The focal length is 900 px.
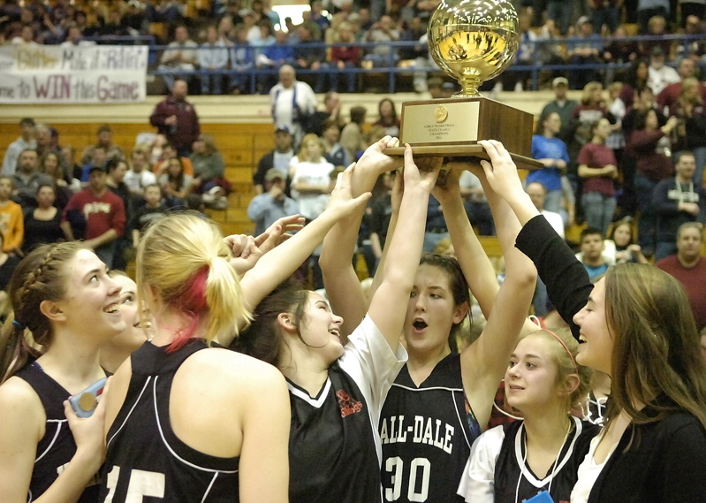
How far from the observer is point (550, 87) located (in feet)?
40.1

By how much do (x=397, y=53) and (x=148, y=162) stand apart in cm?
431

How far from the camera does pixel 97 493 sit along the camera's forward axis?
2.32 m

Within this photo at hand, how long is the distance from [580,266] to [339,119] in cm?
783

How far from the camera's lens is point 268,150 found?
1290cm

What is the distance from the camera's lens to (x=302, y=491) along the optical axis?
2.16 metres

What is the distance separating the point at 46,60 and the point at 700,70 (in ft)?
28.9

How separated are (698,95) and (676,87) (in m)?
0.39

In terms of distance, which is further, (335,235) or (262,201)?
(262,201)

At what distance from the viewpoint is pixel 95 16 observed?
48.8 ft

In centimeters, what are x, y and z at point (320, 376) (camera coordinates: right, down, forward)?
(-9, 33, 236)

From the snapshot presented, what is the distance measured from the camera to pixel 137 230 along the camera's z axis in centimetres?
870

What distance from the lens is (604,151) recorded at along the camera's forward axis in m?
8.85

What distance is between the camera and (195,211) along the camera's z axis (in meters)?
2.34

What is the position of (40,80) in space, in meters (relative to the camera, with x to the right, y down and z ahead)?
(-4.46, -2.44, 12.77)

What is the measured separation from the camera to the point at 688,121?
8844 millimetres

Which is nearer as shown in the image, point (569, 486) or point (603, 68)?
point (569, 486)

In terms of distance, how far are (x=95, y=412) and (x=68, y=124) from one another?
12200 mm

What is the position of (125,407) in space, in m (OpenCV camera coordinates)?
(-0.50, 0.35, 1.98)

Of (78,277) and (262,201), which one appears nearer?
(78,277)

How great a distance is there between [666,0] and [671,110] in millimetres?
3716

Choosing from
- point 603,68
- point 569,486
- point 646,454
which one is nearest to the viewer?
point 646,454

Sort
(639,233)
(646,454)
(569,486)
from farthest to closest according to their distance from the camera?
(639,233) → (569,486) → (646,454)
